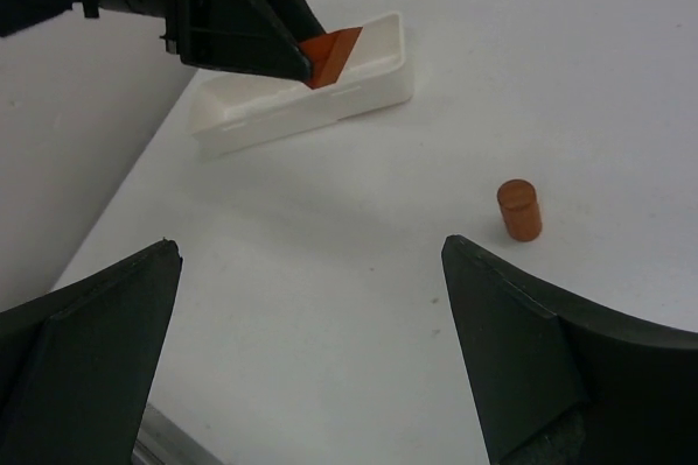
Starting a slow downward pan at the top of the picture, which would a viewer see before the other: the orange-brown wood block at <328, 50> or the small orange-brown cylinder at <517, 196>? the orange-brown wood block
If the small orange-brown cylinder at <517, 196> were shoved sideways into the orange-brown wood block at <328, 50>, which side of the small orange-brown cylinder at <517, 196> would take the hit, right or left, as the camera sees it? left
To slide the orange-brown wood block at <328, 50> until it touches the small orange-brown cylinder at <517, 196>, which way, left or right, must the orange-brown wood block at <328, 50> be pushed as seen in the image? right
